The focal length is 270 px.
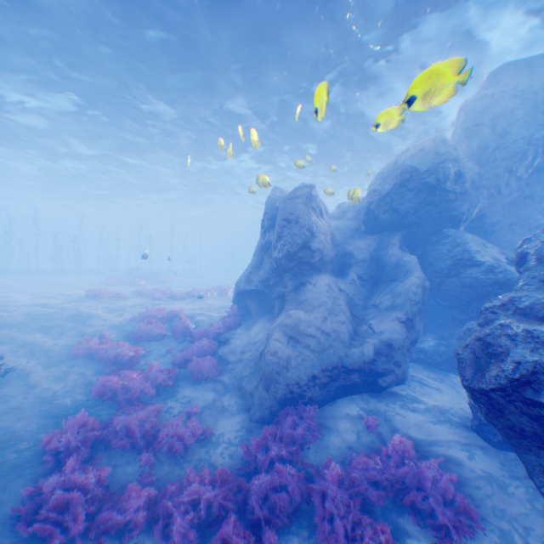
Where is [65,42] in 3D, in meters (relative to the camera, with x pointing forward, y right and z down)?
(12.48, -9.46, -10.51)

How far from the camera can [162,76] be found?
14.5 metres

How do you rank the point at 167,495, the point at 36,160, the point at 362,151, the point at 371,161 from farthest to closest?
1. the point at 36,160
2. the point at 371,161
3. the point at 362,151
4. the point at 167,495

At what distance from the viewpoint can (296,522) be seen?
5734mm

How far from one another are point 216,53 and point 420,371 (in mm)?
16516

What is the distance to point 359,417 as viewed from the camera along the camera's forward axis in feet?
25.7

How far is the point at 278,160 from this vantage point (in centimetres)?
2581

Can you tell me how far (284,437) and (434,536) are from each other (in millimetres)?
3533

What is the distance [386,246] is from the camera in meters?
11.5

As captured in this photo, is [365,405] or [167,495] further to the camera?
[365,405]

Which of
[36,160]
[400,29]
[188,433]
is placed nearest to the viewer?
[188,433]

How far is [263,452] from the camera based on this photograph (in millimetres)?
6953

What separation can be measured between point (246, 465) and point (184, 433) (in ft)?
6.09

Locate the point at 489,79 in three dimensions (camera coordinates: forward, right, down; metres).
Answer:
(12.77, 10.19, -9.04)

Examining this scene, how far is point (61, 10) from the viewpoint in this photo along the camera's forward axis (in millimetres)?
10812

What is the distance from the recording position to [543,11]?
9.91 meters

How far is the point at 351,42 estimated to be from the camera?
11680mm

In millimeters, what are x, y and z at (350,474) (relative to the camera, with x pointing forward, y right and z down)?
(6129, 1772, 4568)

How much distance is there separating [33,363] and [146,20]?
1416cm

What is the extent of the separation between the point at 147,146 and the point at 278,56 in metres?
16.0

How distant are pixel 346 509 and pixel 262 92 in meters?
18.2

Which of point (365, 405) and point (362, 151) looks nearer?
point (365, 405)

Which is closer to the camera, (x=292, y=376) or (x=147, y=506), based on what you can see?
(x=147, y=506)
